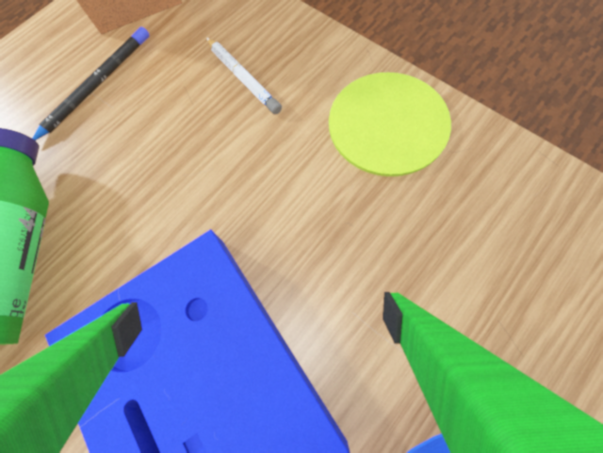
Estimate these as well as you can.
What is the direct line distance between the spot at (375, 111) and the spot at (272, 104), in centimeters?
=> ~8 cm
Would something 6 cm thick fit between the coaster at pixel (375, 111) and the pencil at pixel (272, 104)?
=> no
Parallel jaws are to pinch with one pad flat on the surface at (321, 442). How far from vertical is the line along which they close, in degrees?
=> ~0°
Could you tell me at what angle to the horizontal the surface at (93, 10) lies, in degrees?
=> ~90°
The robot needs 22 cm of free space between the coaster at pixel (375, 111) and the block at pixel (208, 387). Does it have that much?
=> no
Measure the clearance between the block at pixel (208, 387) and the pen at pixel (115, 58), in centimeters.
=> ~15 cm
